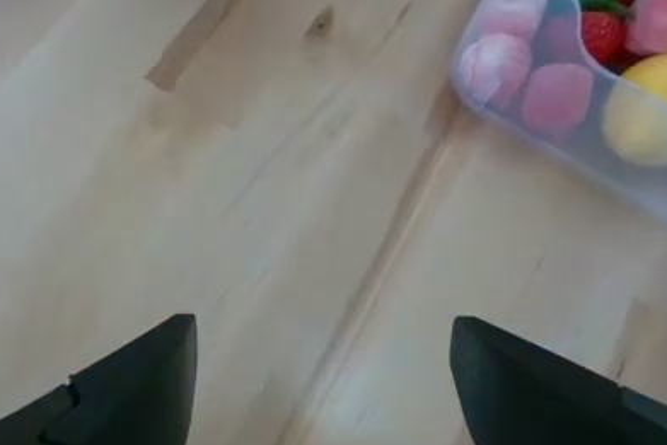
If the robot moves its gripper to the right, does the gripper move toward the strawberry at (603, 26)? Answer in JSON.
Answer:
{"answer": true}
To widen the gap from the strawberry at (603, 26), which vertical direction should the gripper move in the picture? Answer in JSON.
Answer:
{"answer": "down"}
